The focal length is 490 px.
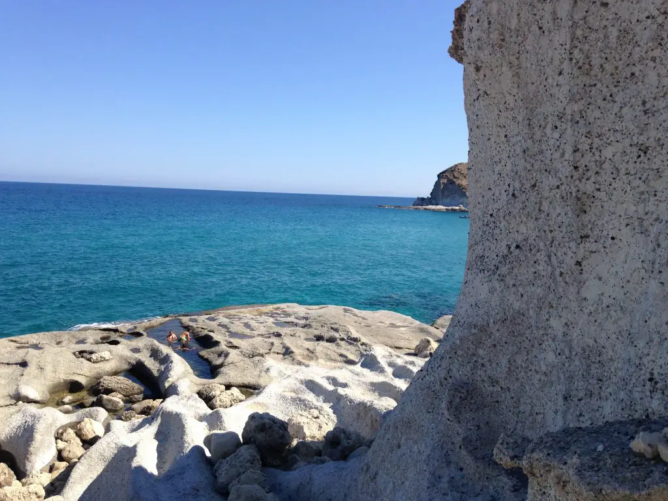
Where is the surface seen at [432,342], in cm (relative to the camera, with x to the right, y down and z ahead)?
(210, 195, 1046)

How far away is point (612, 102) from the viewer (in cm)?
269

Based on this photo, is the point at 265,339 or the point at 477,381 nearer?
the point at 477,381

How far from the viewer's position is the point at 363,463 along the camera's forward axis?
3824 mm

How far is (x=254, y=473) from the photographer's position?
4309 mm

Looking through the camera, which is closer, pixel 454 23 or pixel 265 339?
pixel 454 23

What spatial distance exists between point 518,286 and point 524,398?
0.70m

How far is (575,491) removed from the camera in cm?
182

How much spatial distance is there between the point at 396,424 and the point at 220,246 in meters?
31.7

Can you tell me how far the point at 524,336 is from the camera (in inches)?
122

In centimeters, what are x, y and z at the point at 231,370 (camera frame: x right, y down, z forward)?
(-191, 223, 914)

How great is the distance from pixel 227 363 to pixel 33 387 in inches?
127

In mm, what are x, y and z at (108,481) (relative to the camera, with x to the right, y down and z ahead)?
(-2271, 2324, 4953)

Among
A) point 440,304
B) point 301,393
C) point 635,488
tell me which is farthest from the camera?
point 440,304

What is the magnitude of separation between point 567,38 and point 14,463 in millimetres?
7384

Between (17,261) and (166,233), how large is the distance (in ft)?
54.7

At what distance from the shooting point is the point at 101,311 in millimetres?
16125

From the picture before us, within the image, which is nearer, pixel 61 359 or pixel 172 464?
pixel 172 464

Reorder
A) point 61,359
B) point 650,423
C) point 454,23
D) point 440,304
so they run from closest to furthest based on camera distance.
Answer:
point 650,423 < point 454,23 < point 61,359 < point 440,304

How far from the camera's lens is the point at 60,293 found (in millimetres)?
17750

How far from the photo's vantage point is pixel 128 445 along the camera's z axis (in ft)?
17.7

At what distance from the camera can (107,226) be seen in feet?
138

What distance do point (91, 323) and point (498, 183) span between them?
1450cm
